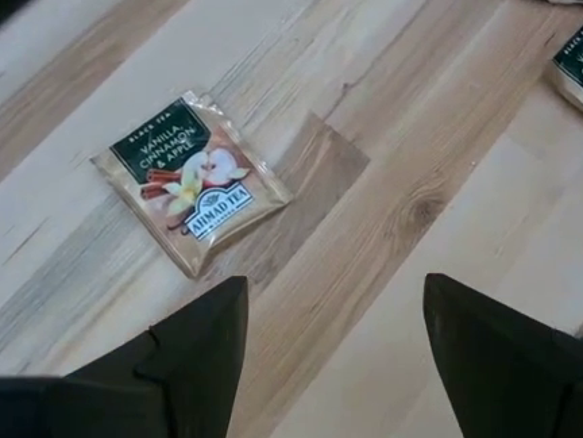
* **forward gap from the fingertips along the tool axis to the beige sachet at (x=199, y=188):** 4.2 inches.
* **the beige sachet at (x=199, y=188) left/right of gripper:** Left.
